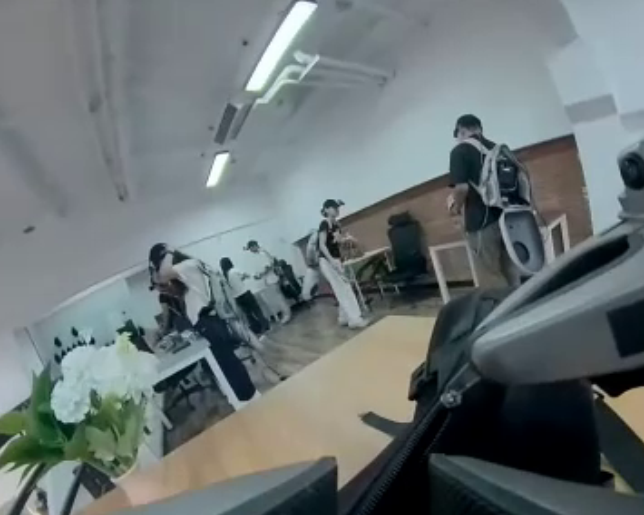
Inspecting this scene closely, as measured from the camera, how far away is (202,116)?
12.469ft

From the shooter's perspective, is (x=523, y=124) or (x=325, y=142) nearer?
(x=523, y=124)

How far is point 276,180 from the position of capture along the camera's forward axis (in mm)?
5622

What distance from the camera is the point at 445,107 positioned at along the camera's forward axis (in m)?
2.67

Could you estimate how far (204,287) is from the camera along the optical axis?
2.14 meters

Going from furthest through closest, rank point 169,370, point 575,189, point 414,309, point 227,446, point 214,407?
1. point 414,309
2. point 214,407
3. point 575,189
4. point 169,370
5. point 227,446

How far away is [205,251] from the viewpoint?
544.5 cm

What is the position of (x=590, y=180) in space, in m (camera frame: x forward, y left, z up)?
(1.644, -2.114, 0.788)

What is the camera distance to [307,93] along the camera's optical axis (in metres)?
3.63

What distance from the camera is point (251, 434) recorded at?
1.502ft

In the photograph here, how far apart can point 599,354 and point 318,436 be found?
1.388 ft

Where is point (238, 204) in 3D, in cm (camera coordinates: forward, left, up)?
(576.5, 169.3, 110.9)

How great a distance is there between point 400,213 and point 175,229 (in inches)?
166.08

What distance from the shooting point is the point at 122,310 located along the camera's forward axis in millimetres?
4884

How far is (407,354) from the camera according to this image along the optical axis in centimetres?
53.3

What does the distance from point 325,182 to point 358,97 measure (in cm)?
140.6

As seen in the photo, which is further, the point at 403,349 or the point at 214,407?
the point at 214,407

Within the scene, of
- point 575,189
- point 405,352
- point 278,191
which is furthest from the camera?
point 278,191

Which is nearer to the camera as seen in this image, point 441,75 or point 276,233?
point 441,75

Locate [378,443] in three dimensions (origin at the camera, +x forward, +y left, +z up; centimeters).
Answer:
(31.0, -7.0, -25.1)

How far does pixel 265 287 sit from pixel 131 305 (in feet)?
8.94

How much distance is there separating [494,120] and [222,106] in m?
3.35

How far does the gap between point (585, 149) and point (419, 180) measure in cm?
181.2
